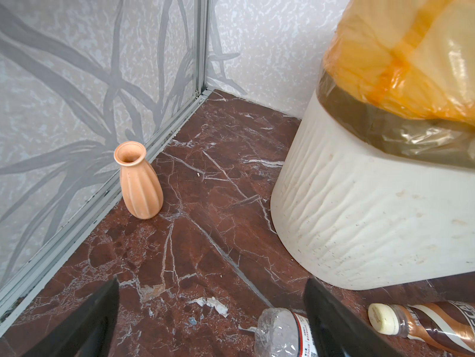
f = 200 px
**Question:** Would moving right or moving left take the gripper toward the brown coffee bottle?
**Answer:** right

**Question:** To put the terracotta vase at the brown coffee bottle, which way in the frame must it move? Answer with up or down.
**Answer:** down

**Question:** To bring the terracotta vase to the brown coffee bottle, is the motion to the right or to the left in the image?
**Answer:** right

